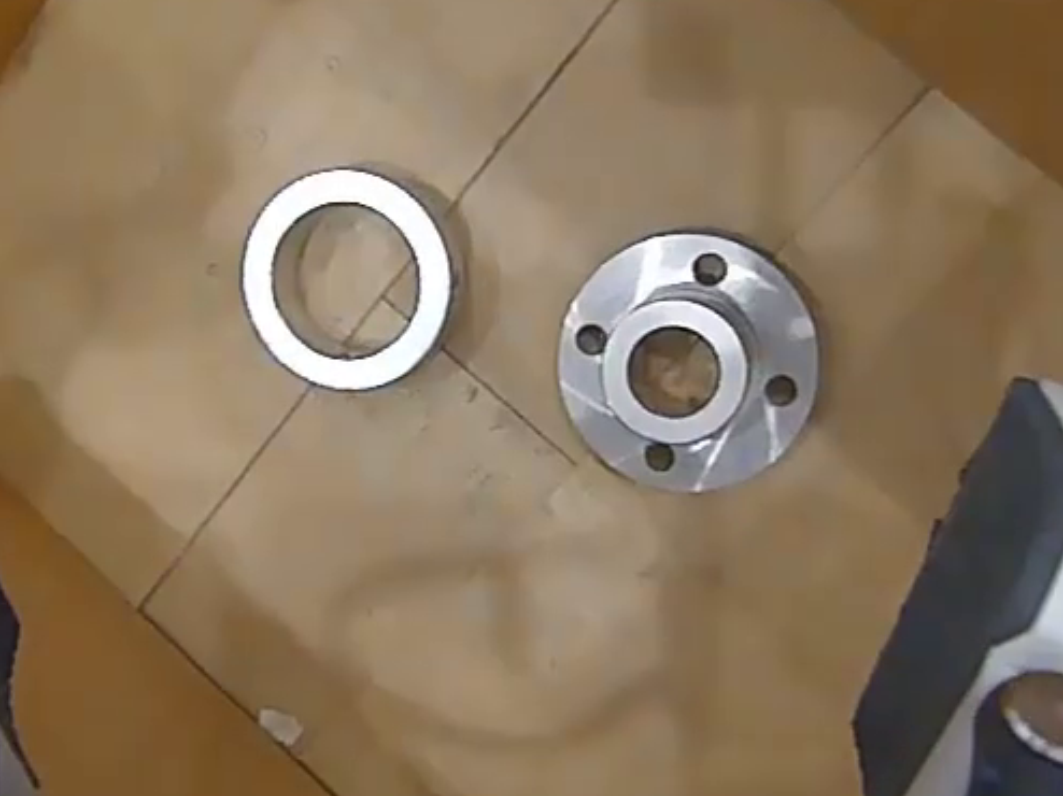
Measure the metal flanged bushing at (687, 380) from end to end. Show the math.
Physical size: about 5.7 cm
Endpoints: (687, 233), (687, 491)
Size in pixels = 491 - 233 = 258 px
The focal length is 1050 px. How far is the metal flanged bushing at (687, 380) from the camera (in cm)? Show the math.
Distance = focal length * physical size / size in pixels = 1050 * 5.7 / 258 = 23.2 cm
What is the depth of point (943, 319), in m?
0.22
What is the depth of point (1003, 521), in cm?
9.0
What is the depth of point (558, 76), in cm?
23.1
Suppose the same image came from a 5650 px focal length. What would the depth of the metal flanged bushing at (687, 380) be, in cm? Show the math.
Distance = focal length * physical size / size in pixels = 5650 * 5.7 / 258 = 124.8 cm
